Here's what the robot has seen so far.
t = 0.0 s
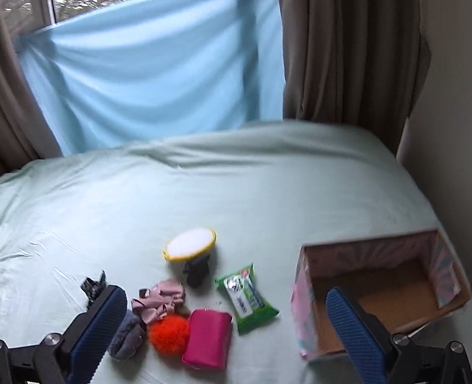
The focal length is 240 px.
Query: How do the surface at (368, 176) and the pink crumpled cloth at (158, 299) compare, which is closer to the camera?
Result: the pink crumpled cloth at (158, 299)
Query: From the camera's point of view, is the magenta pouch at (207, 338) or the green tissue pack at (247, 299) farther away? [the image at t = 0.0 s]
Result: the green tissue pack
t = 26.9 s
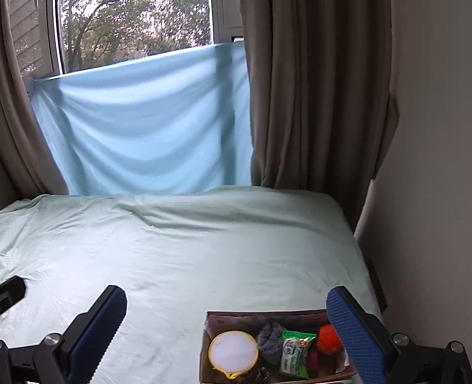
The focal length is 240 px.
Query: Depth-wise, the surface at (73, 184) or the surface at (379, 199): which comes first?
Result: the surface at (379, 199)
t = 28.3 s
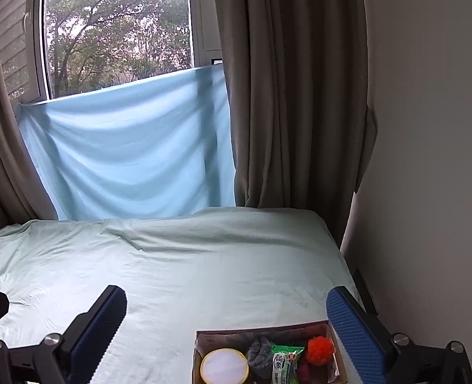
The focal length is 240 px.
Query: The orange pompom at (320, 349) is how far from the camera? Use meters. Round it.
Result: 0.40 m
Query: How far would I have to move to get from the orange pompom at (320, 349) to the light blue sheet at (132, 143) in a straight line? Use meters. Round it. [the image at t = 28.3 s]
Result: 1.12 m
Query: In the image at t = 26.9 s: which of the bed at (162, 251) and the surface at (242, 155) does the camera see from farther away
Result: the surface at (242, 155)
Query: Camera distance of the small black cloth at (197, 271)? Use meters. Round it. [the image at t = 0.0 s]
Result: 0.41 m
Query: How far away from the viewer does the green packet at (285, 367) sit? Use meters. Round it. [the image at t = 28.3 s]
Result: 0.37 m
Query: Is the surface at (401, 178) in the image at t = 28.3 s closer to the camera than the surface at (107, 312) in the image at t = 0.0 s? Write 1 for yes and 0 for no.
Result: 0
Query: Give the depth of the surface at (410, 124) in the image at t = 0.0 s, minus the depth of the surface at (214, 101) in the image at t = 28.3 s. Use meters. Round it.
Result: -0.27 m
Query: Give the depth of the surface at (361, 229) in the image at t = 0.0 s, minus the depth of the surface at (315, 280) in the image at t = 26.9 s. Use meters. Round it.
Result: -0.14 m
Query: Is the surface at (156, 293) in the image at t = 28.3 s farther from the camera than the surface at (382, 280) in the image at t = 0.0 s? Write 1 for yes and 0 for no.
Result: 1
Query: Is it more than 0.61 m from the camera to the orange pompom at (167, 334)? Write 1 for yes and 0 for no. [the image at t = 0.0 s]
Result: 0
